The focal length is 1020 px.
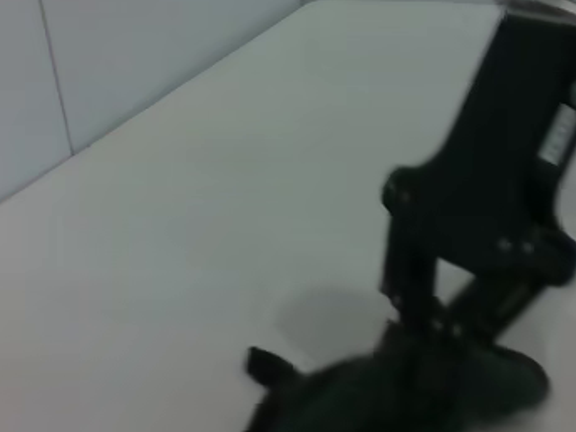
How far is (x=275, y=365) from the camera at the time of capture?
1.483 ft

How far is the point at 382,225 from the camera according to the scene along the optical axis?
0.59 metres

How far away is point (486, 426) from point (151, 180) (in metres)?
0.33

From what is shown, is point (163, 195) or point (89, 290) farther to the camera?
point (163, 195)

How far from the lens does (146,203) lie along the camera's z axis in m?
0.65

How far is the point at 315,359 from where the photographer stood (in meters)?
0.48

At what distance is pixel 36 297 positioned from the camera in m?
0.55

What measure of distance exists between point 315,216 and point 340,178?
54mm

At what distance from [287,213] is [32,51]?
0.20 m

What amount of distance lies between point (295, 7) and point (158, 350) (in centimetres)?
59.5

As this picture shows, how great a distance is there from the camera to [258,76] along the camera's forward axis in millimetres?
844

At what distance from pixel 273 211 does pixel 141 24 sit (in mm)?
233

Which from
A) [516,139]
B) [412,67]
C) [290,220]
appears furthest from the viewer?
[412,67]

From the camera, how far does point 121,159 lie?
0.71 m

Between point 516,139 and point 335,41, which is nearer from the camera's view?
point 516,139

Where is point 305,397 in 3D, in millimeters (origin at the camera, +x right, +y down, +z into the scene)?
(6, 66, 369)

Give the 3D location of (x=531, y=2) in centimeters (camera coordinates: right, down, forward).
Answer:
(9.0, -7.9, 37.7)

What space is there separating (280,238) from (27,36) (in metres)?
0.22

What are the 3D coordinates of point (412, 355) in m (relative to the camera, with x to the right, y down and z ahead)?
(0.047, 0.052, 0.384)

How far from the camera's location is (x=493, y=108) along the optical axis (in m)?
0.38

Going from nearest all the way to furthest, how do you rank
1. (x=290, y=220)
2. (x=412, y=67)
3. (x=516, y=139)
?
(x=516, y=139)
(x=290, y=220)
(x=412, y=67)

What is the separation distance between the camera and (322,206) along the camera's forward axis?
619 millimetres

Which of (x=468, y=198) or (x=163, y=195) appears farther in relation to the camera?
(x=163, y=195)
